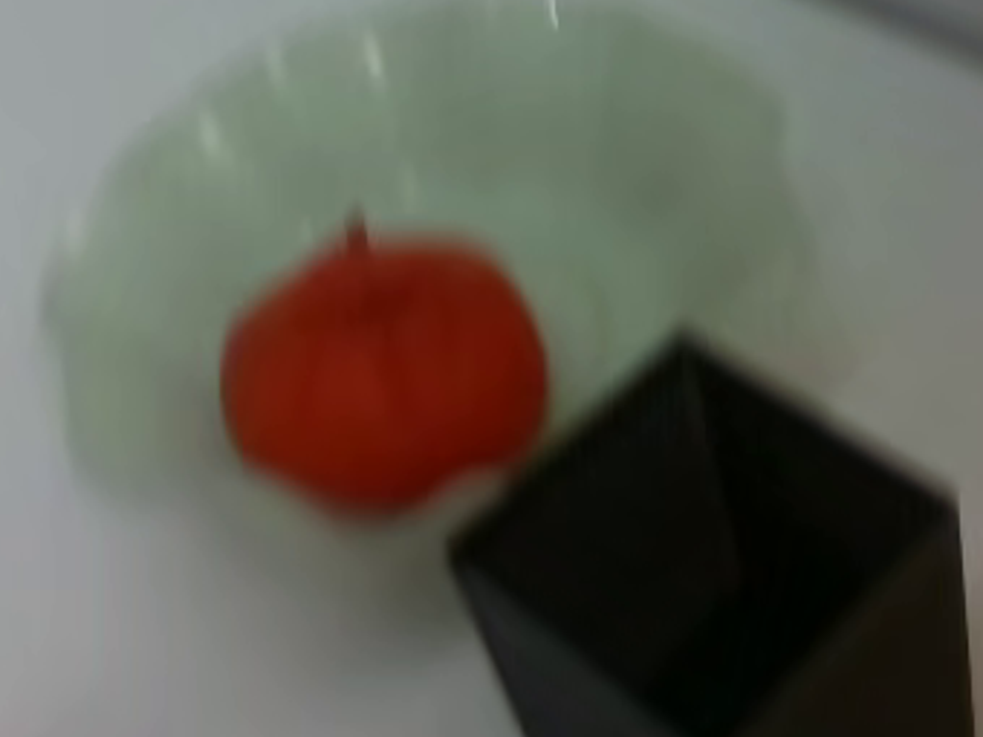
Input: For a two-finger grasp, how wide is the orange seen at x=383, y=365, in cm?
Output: around 8.2 cm
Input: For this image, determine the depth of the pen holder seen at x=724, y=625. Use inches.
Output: around 17.1 in
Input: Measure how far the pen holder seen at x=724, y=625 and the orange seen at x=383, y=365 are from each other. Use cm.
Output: around 11.0 cm
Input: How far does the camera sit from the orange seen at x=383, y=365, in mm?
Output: around 463 mm
